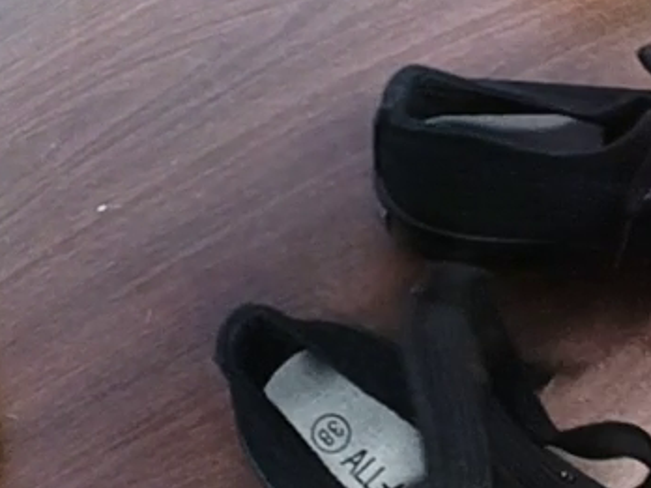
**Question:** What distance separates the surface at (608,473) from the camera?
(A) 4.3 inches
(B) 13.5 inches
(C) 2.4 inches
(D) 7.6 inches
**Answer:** (D)

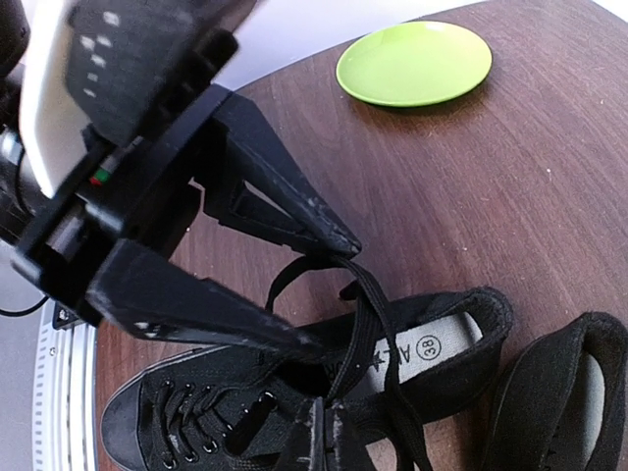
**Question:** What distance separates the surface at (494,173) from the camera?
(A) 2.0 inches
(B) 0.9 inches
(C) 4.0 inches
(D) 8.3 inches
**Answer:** (D)

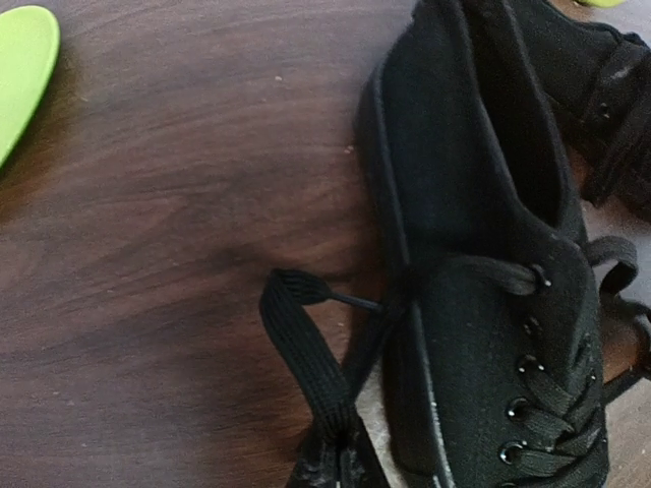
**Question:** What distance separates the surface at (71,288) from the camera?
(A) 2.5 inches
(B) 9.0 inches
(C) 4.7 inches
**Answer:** (C)

